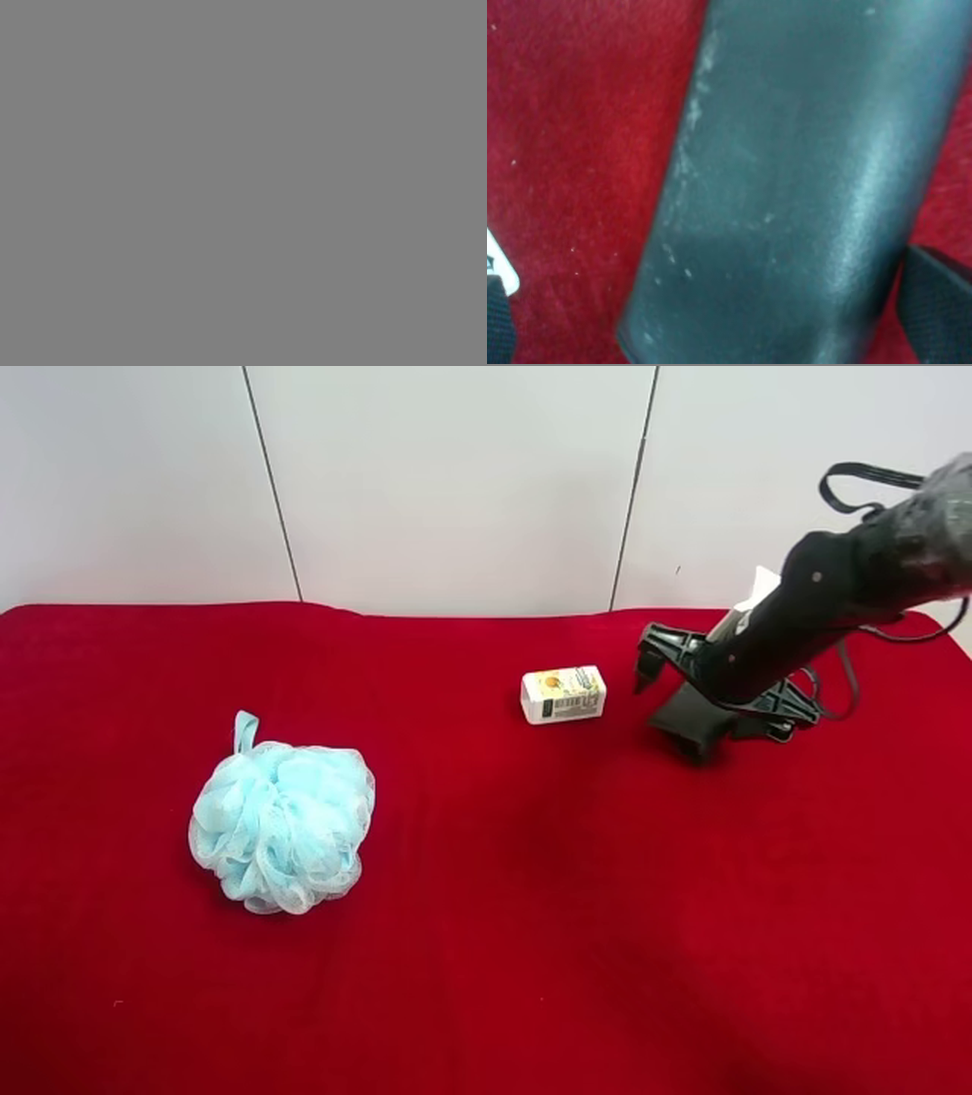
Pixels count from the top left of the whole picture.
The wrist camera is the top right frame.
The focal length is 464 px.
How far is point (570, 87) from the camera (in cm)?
17.1
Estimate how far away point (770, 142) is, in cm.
12.3
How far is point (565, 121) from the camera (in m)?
0.173
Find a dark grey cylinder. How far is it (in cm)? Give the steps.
Position in the image: (790, 183)
Opposite edges: (674, 145), (915, 213)
Span in the image = sqrt((915 - 674)**2 + (213 - 145)**2) = 250 px
True span ~ 7.1 cm
Depth = focal length * true span / span in the image = 464 * 7.1 / 250 = 13.2 cm
